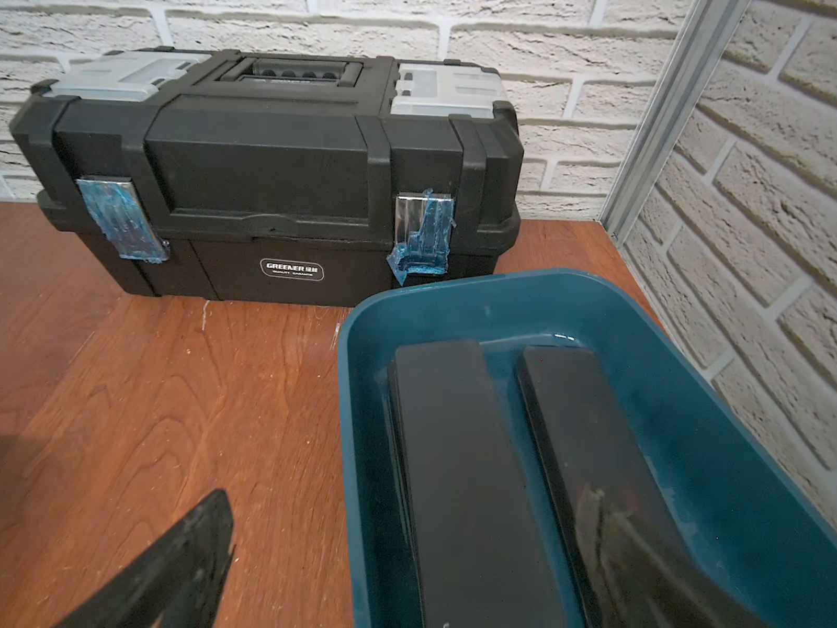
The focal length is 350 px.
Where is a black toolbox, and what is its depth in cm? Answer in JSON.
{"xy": [266, 173], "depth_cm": 25.9}
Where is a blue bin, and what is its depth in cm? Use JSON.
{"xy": [739, 488], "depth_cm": 22.8}
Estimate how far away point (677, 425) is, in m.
0.273
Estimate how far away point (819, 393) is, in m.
0.261
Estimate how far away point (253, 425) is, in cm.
28.7
